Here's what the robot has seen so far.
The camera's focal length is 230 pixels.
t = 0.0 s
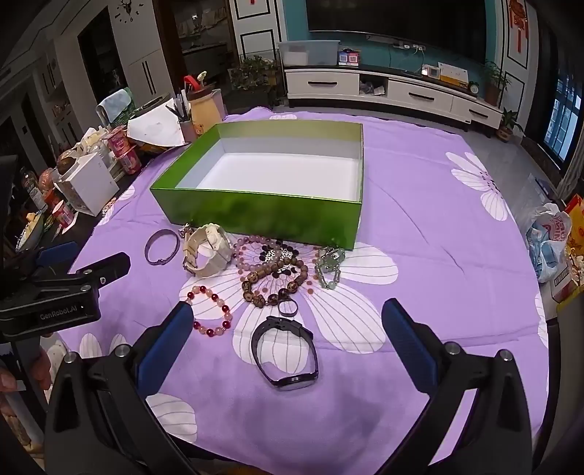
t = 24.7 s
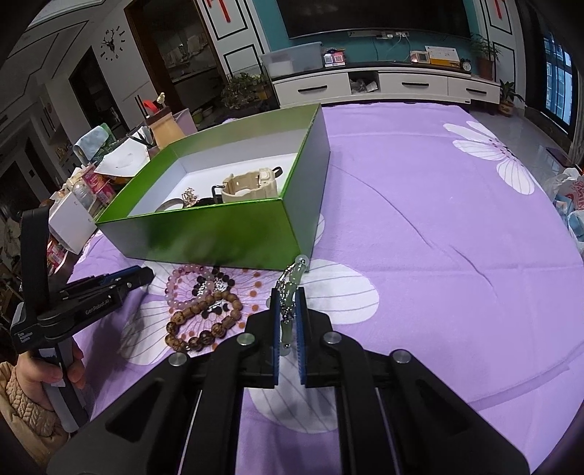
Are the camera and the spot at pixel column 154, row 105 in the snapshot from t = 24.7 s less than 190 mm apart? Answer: No
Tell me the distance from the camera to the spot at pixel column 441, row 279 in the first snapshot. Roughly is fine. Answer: 218 mm or so.
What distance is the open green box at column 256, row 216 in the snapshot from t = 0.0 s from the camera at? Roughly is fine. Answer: Its depth is about 255 mm.
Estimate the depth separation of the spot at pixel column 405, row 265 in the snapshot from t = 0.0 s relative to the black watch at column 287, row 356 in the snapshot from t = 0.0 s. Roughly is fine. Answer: Approximately 46 mm.
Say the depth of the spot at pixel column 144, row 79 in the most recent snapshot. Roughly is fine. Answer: Around 1744 mm.
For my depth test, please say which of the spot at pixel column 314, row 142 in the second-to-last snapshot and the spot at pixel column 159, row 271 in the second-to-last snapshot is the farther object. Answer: The spot at pixel column 314, row 142 in the second-to-last snapshot is the farther one.
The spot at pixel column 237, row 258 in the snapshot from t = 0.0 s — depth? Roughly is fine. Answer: I'd say 262 mm.
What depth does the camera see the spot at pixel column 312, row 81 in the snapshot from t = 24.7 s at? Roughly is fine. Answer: Roughly 1446 mm.
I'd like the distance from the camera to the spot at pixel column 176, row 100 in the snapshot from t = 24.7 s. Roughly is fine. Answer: Roughly 2177 mm.
